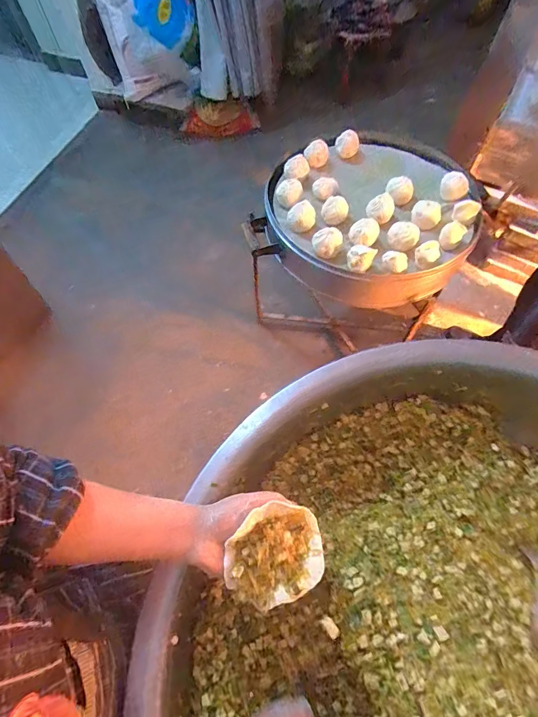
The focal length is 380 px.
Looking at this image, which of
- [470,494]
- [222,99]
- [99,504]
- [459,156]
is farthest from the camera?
[222,99]

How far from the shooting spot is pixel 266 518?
0.398m

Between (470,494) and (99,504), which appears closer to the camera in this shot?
(99,504)

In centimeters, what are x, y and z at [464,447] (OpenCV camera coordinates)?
(29.6, 13.5, 57.9)

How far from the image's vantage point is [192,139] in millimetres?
2157

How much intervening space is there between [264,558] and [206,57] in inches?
88.30

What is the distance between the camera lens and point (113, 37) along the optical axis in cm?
184.1

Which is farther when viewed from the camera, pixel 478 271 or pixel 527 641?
pixel 478 271

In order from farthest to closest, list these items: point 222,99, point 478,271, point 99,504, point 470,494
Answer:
1. point 222,99
2. point 478,271
3. point 470,494
4. point 99,504

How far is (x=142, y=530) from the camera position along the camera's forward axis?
1.202ft

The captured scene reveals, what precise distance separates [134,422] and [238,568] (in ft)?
3.512

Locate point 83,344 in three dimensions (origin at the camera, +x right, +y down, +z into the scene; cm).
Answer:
(-71.8, -5.3, 147.6)

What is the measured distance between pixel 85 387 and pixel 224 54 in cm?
172.0

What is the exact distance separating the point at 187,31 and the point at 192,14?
0.090 m

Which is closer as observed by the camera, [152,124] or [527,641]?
[527,641]

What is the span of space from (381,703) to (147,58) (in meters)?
2.423

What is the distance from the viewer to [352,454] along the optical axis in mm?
590

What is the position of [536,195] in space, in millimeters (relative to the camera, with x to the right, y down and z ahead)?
(1039, -633, 1487)

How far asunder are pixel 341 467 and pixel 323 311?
0.942 m

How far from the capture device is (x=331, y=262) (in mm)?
907

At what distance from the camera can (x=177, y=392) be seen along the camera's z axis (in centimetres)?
141.8

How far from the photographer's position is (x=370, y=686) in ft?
1.300

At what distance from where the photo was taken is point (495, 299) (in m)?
1.625
